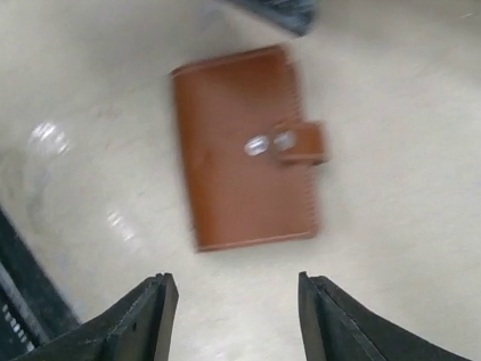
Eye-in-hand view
Q1. Does a 4 cm opening suffice to grasp the brown leather folding card holder at <253, 148> across its width? Reply YES or NO.
A1. NO.

Q2. In this picture, how far from the camera is the brown leather folding card holder at <253, 148>? Roughly is fine.
A2. 28 cm.

